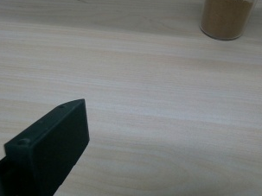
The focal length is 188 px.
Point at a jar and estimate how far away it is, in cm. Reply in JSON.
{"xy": [227, 11], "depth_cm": 21.7}
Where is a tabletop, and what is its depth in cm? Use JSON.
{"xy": [159, 96], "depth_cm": 18.9}
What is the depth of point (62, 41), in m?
0.237
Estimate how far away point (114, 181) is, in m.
0.141
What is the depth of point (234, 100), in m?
0.187
